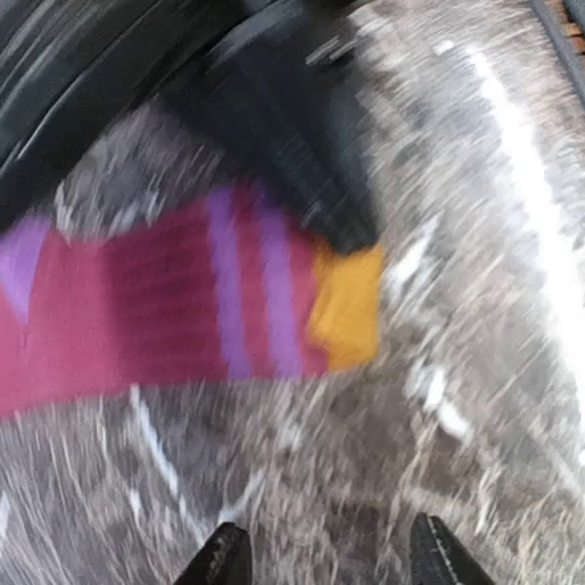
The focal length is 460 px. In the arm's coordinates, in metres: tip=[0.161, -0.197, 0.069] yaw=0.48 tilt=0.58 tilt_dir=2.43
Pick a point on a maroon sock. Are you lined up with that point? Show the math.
Maroon sock: at (200, 296)
Spot straight below the gripper: (370, 471)
Offset right in the image ≈ -0.062 m
Offset up in the image ≈ 0.064 m
Image right, in the arm's axes = (cos(yaw), sin(yaw)) = (cos(0.48), sin(0.48)) = (0.887, 0.462)
Image up, in the arm's axes = (-sin(yaw), cos(yaw)) = (-0.462, 0.887)
Move = offset right · image right + offset up · image up = -0.062 · (0.887, 0.462) + 0.064 · (-0.462, 0.887) = (-0.085, 0.028) m
Goal = tip + move = (0.161, -0.197) + (-0.085, 0.028) = (0.076, -0.169) m
Length of the move = √((-0.085)² + 0.028²) = 0.089 m
Lined up (within 0.02 m)? 0.089 ≥ 0.02, so no
